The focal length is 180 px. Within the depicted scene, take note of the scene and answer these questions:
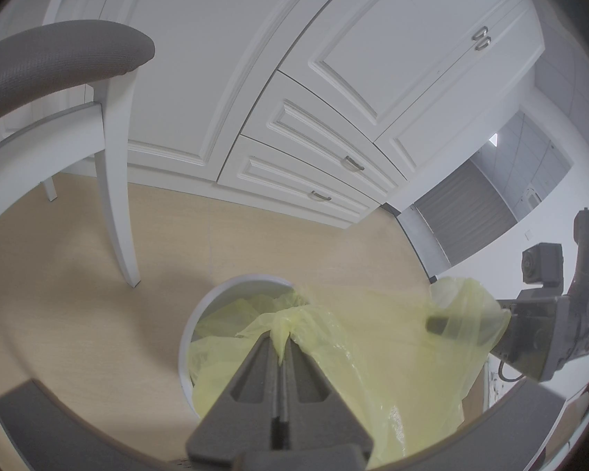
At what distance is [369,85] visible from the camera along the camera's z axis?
38.0 cm

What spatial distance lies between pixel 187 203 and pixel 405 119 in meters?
0.777

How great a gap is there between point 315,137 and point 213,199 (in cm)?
39.8

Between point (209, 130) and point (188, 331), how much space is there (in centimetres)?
44.5

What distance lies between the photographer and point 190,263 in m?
0.424

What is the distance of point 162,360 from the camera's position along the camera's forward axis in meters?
0.261

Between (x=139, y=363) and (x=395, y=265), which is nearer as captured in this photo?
(x=139, y=363)

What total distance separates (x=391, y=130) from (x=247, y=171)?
1.656 feet

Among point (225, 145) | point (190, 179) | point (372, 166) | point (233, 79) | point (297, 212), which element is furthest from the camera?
point (297, 212)

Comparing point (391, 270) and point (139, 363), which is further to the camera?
point (391, 270)

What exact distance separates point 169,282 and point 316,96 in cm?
58.5

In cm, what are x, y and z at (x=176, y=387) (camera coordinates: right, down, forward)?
(-23.3, 31.0, 24.4)

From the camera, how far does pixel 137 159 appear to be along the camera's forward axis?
359 millimetres

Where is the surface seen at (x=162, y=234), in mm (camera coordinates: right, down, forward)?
(-357, -5, 412)

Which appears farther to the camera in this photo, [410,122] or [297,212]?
[297,212]

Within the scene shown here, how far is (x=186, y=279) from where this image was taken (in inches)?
15.53

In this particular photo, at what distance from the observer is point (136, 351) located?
236 mm

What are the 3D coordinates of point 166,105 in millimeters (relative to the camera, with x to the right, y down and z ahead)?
(-281, -298, 291)

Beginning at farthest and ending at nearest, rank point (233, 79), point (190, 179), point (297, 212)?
point (297, 212) > point (190, 179) > point (233, 79)

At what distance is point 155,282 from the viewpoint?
13.42 inches

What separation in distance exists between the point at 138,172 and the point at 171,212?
160 millimetres

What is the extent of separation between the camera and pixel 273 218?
2.401 feet

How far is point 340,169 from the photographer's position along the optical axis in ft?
2.074
